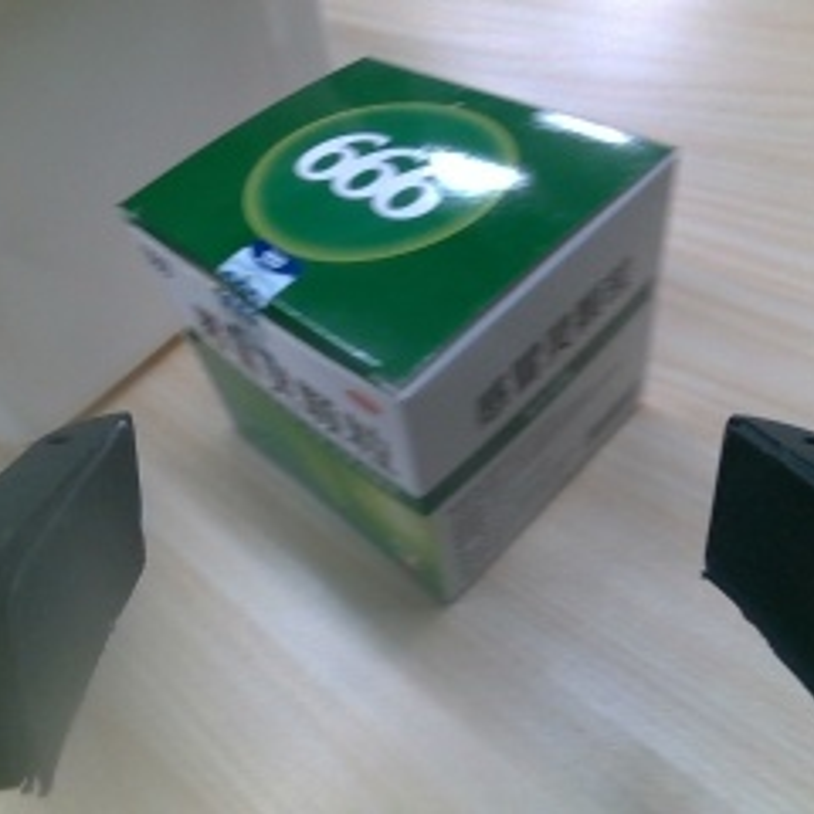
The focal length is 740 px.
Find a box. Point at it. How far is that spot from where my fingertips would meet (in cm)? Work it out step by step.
Where the fingertips would meet: at (416, 449), depth ≈ 11.2 cm
Box: at (422, 306), depth ≈ 12.2 cm
Forward = object depth - fingertip depth = 12.2 - 11.2 = 1.0 cm
Right of the fingertips ≈ 0.2 cm
Down from the fingertips ≈ -2.3 cm
Distance = √(forward² + right² + down²) = √(1.0² + 0.2² + (-2.3)²) = 2.5 cm
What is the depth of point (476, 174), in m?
0.141
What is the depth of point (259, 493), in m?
0.199
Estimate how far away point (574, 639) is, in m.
0.160
